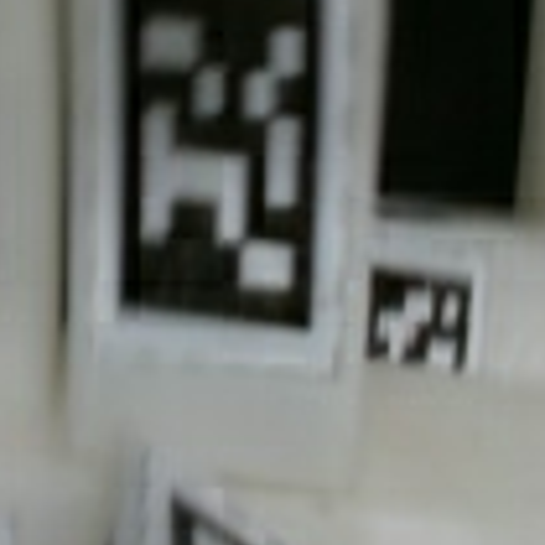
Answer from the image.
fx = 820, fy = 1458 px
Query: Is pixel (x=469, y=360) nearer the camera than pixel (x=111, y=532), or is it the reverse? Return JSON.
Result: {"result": "pixel (x=111, y=532)"}
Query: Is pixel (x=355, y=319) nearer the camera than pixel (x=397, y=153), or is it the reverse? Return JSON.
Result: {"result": "pixel (x=355, y=319)"}
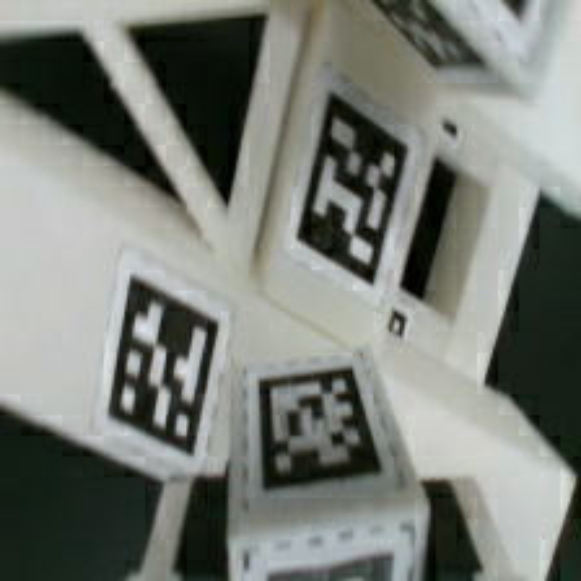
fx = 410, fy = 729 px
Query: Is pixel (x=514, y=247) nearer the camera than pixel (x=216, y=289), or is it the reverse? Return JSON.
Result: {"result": "pixel (x=216, y=289)"}
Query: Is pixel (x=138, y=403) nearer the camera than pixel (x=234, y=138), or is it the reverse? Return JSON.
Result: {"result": "pixel (x=138, y=403)"}
